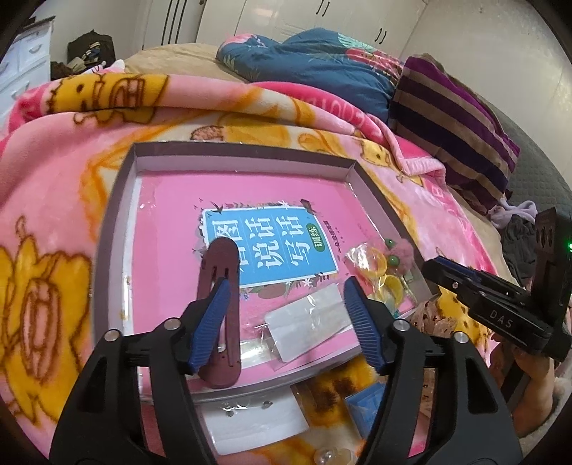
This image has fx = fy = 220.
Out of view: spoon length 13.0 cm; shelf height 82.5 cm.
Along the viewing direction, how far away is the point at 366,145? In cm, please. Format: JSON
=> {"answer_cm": 42.0}
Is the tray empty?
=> No, it holds several items.
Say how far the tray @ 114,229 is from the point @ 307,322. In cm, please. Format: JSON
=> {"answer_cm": 16.8}
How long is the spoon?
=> 13.0 cm
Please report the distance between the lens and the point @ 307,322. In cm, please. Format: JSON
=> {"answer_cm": 15.3}
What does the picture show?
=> A black gripper reaches over a grey-rimmed tray of small items on a pink and yellow patterned cloth, with pillows behind it and a hand holding a black device at the right.
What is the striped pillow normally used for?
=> It is used for resting or supporting the head or body.
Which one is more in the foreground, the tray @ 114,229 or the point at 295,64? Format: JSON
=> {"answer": "tray @ 114,229"}
